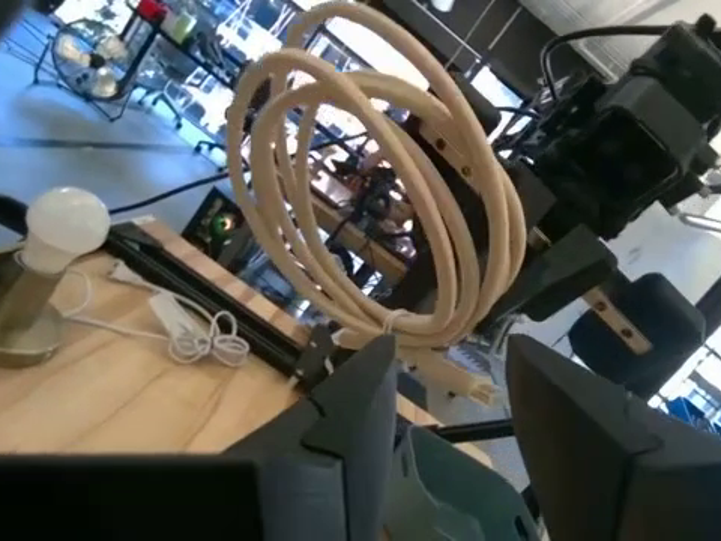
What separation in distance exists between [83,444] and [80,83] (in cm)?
442.3

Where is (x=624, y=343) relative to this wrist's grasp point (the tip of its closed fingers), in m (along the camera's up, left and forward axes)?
(-0.018, -0.117, 0.133)

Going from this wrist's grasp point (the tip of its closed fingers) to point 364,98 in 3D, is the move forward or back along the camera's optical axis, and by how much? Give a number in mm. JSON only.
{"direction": "forward", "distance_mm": 43}

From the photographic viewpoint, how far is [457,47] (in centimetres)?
442.6

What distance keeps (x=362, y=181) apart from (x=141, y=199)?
6.015 feet

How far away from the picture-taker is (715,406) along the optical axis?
13.099ft

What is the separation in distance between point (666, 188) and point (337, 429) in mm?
222

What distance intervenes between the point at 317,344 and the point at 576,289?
1.889 feet

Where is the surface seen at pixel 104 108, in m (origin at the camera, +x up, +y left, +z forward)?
(1.334, 2.100, 4.239)

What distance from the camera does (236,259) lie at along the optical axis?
212.6 cm

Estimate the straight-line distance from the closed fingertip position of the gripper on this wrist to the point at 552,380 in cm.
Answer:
3.2

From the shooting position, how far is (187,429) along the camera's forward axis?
0.51m

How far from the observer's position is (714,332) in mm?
628

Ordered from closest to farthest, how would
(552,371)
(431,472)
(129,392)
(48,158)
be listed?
(552,371) < (129,392) < (431,472) < (48,158)

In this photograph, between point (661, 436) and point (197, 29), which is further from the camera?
point (197, 29)

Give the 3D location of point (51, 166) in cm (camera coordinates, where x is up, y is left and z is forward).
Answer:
(58.6, 172.3, 290.8)

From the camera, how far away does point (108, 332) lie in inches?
21.90

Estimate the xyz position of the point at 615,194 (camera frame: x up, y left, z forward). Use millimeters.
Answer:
(39, -130, 235)

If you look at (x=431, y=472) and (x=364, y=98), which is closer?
(x=364, y=98)

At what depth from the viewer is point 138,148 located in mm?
4039

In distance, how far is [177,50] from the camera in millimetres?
4248

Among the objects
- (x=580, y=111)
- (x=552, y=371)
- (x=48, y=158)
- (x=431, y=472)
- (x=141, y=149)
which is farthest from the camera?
(x=141, y=149)

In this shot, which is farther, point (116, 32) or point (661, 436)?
point (116, 32)

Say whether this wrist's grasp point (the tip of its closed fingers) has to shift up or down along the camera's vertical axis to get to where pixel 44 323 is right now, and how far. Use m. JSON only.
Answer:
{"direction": "down", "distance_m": 0.030}

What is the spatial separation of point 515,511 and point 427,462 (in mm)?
140

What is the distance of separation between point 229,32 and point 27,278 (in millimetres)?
4474

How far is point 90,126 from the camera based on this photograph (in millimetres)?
3745
